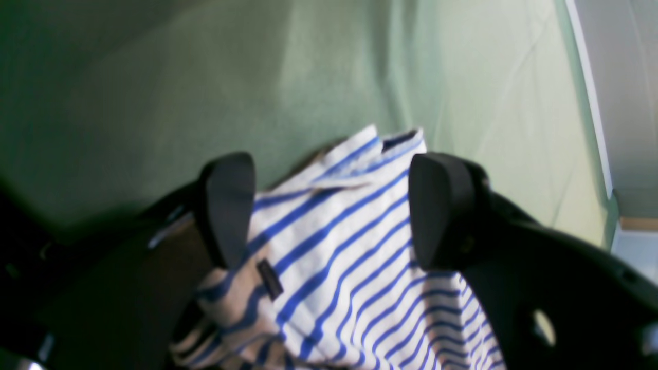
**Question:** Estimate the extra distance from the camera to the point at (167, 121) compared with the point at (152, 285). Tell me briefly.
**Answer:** Around 7.7 cm deeper.

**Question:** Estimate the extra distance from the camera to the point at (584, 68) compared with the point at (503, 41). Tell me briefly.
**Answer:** Around 20.0 cm deeper.

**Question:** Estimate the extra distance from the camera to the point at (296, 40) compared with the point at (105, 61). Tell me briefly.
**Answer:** Around 5.8 cm deeper.

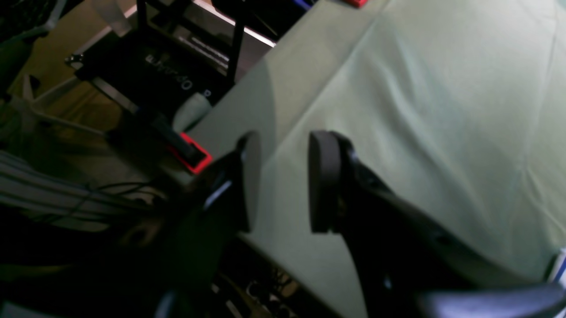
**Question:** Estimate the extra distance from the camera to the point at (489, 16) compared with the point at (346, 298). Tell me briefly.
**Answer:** Around 12.3 cm deeper.

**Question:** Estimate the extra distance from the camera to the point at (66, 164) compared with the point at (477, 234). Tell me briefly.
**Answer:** Around 95.4 cm deeper.

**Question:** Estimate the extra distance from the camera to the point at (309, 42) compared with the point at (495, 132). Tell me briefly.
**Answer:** Around 6.1 cm deeper.

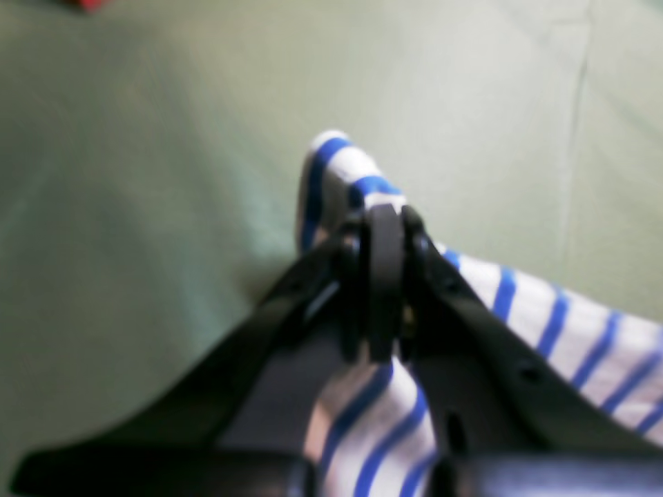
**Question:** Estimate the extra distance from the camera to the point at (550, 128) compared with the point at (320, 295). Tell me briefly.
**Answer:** Around 14.5 cm deeper.

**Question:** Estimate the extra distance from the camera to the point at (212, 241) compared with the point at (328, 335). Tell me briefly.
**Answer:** Around 8.5 cm deeper.

